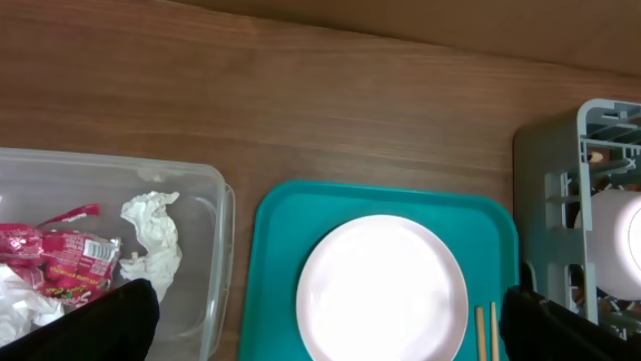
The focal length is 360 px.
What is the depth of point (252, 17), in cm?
46.6
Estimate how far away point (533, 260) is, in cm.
40.0
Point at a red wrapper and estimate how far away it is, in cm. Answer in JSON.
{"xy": [40, 265], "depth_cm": 36.4}
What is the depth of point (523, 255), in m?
0.42
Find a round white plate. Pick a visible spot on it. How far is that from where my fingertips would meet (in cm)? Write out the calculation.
Where the fingertips would meet: pixel (326, 299), depth ≈ 9.5 cm
Round white plate: pixel (382, 293), depth ≈ 40.3 cm
Forward = object depth - fingertip depth = 40.3 - 9.5 = 30.8 cm
Right of the fingertips ≈ 5.9 cm
Down from the fingertips ≈ 10.2 cm
Distance = sqrt(forward^2 + right^2 + down^2) = sqrt(30.8^2 + 5.9^2 + 10.2^2) = 33.0 cm
